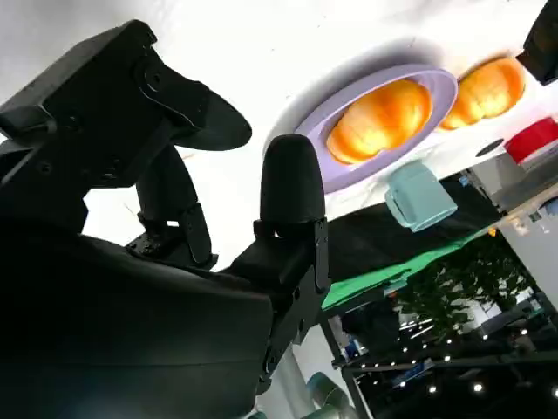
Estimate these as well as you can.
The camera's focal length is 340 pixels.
Find the depth of the point at (x=351, y=221). Report lengths in mm. Roughly is fine. Leave out the unit. 1024
how about the mug at (x=421, y=196), is it farther than 1200 mm from the camera no
Report the depth value at the point at (x=483, y=88). Report lengths in mm. Roughly is fine. Leave out the unit. 347
Give me the range from the camera to the point at (x=264, y=127). Report lengths in mm. Roughly is fine. Leave out the unit. 283
